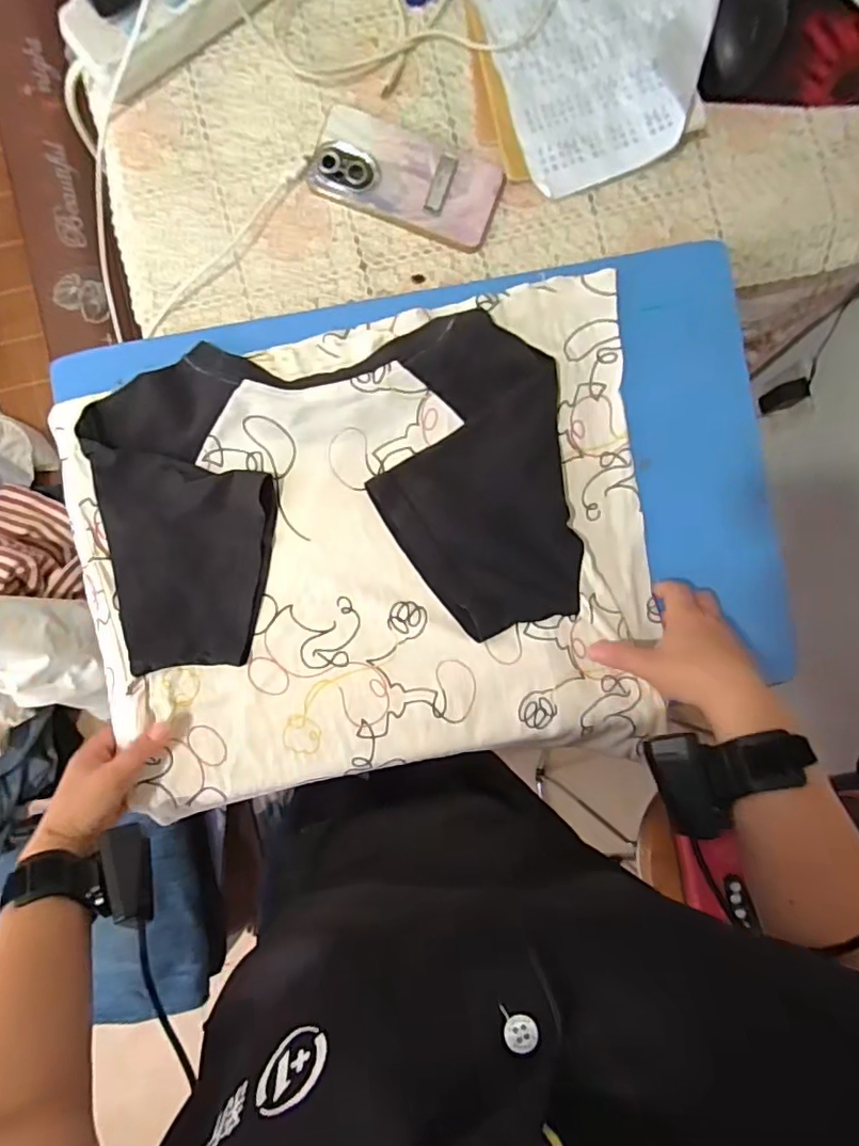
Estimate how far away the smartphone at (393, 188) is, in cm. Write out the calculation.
Opposite edges: (316, 145), (494, 212)
Real size parallel to the image plane ~ 16.6 cm
Size in the image = sqrt((494 - 316)**2 + (212 - 145)**2) = 190 px
Focal length ~ 600 px
Depth = focal length * real size / size in the image = 600 * 16.6 / 190 = 52.4 cm
